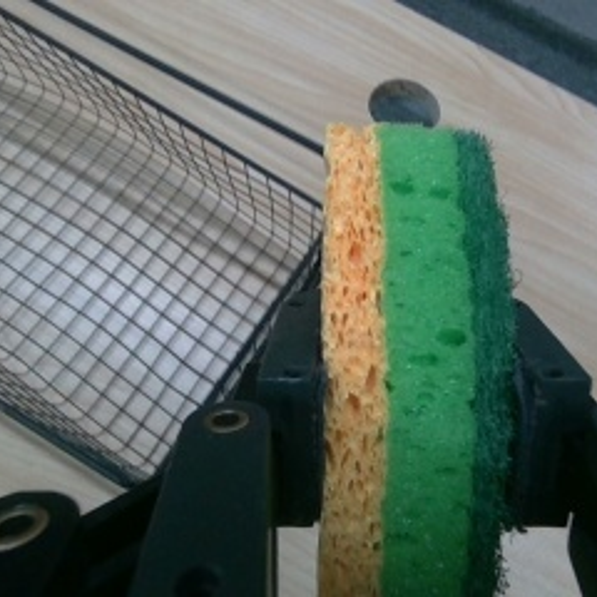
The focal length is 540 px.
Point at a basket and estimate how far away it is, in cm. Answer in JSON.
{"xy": [78, 267], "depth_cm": 29.8}
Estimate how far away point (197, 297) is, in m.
0.301
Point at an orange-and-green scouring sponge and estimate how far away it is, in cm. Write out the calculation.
Location: (416, 254)
Opposite edges: (326, 360), (512, 361)
Apparent span = sqrt((512 - 326)^2 + (361 - 360)^2) = 186 px
Physical span: about 2.7 cm
Depth = focal length * physical span / apparent span = 540 * 2.7 / 186 = 7.8 cm
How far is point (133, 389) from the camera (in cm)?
28.0
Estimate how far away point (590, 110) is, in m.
0.389
